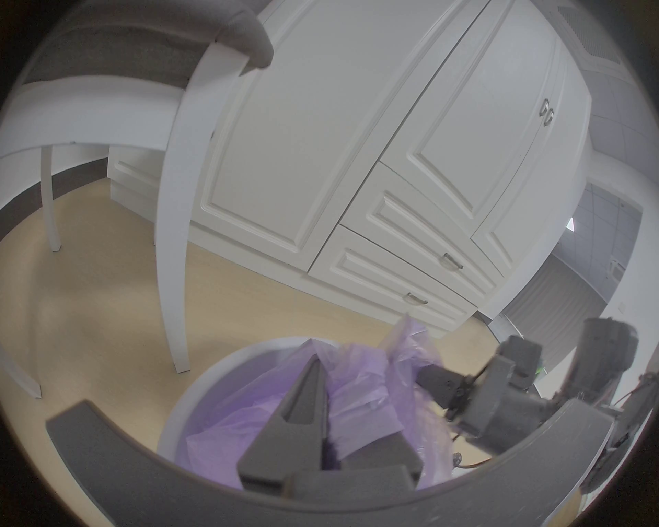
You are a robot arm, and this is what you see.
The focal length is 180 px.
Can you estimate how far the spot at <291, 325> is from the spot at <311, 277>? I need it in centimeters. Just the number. 16.2
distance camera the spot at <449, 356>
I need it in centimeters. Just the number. 72.7
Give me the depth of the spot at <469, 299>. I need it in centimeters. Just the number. 63.6
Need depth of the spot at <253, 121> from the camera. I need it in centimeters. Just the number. 31.0
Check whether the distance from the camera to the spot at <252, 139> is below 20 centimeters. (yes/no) no
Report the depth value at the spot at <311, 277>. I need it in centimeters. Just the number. 55.0
